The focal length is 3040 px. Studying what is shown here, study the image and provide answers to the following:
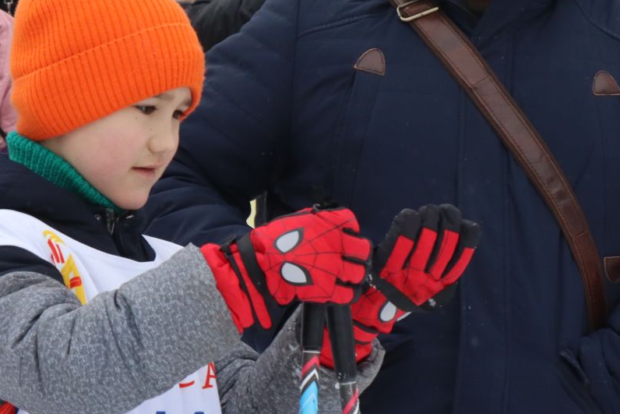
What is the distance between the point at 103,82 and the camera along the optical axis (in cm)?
446

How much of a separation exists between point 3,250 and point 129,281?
174 millimetres

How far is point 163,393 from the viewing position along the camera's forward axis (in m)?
4.05

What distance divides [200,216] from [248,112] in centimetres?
24

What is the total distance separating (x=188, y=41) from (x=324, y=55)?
388mm

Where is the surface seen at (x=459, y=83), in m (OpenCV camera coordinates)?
(0.24, -0.20, 4.79)

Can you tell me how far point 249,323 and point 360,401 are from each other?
0.84 meters

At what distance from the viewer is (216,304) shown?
389cm

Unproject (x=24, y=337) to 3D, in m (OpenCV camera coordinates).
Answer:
(-0.36, 0.16, 3.84)

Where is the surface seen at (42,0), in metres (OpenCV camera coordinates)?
(-0.41, -0.32, 4.64)

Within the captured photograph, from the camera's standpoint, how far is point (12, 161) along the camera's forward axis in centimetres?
447

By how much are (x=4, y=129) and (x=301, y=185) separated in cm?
218

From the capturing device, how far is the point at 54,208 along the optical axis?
170 inches

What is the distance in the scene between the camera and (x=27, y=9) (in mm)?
4694

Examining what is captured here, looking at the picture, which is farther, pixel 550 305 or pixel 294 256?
pixel 550 305

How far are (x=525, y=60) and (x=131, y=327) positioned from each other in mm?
1205

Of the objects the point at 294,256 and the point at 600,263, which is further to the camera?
the point at 600,263

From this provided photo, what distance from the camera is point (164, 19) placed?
460cm

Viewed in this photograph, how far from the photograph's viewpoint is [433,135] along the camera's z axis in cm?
476

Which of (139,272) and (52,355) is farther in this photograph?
(139,272)

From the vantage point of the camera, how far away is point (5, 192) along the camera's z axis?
4.26m
